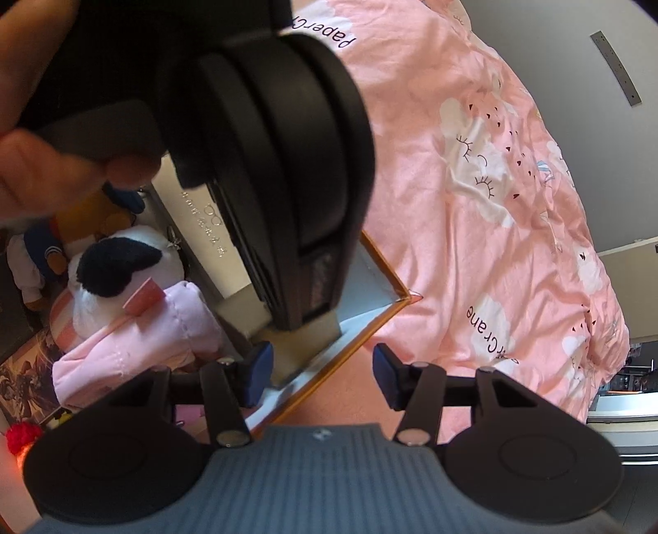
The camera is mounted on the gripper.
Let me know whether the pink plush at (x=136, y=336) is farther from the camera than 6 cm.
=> yes
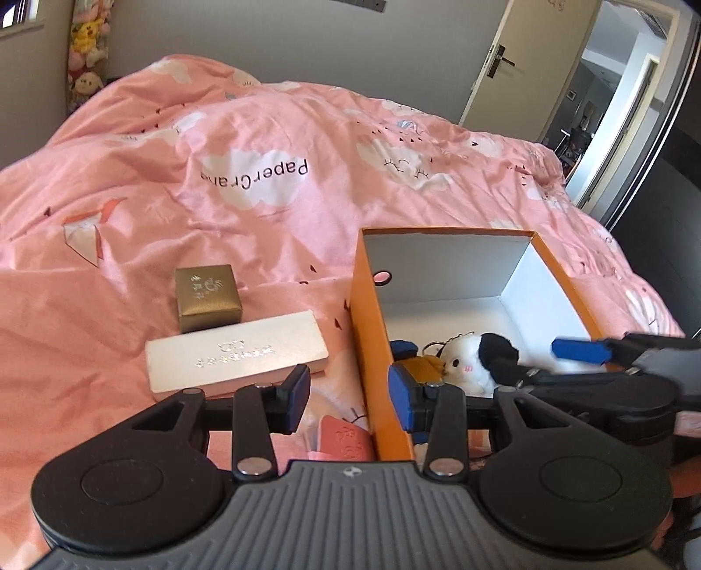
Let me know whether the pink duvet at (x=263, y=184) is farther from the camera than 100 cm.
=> no
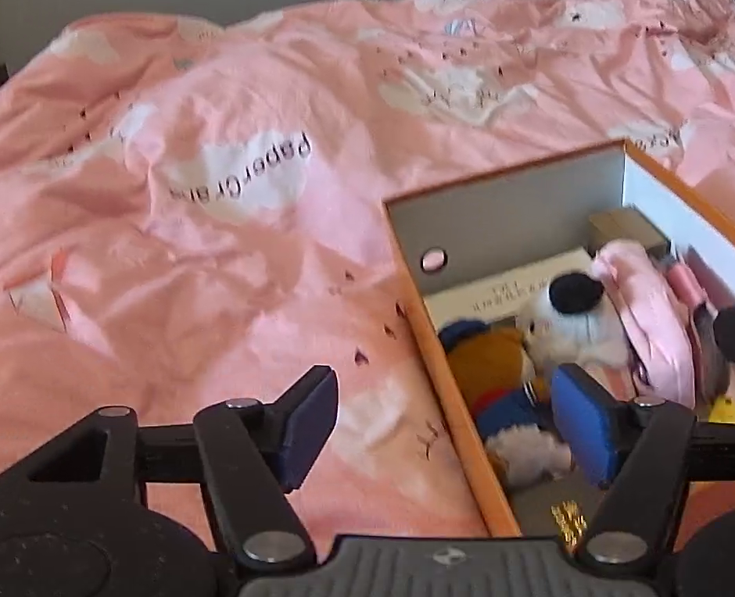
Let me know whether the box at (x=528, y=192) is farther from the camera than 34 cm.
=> yes
